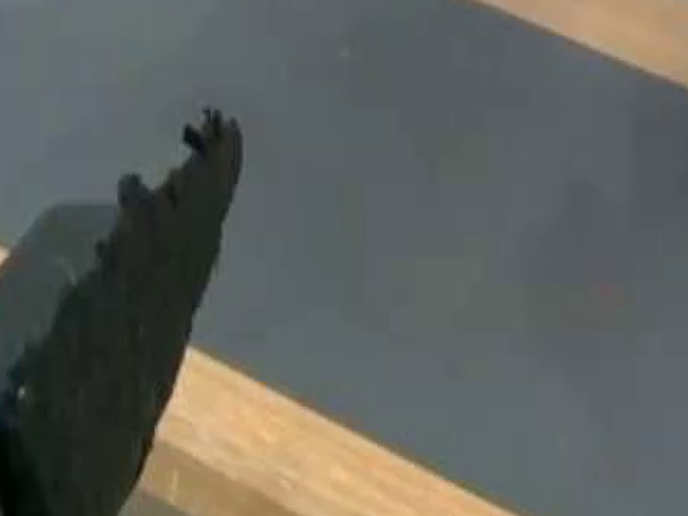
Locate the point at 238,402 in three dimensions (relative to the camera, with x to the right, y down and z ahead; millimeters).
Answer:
(-37, 40, 299)

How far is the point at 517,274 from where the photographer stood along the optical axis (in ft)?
1.20

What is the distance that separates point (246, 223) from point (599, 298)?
17.4 cm

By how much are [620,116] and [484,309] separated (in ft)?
0.74

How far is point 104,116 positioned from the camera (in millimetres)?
415

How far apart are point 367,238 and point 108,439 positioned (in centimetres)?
28.2

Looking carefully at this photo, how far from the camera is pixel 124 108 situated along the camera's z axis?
422 mm

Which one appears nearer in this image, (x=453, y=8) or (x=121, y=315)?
(x=121, y=315)

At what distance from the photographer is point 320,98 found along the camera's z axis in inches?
18.03

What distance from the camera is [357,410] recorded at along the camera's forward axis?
30.1 cm

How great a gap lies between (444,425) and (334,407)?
0.04 metres

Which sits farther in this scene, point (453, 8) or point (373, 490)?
point (453, 8)

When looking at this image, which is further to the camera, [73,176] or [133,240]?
[73,176]

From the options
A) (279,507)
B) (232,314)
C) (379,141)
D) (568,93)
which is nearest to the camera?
(279,507)

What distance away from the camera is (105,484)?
0.306ft

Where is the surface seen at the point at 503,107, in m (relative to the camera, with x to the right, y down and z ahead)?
(0.105, -0.074, 0.483)

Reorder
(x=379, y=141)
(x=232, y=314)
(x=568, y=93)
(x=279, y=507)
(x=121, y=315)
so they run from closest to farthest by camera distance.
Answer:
(x=121, y=315)
(x=279, y=507)
(x=232, y=314)
(x=379, y=141)
(x=568, y=93)

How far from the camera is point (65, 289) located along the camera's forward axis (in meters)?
0.09

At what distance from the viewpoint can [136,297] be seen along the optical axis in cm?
9.9

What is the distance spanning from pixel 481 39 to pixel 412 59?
7.3 cm

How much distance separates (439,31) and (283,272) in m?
0.26

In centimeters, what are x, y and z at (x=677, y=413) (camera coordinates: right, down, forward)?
(14.7, 5.3, 31.6)

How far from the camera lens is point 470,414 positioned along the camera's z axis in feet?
1.00
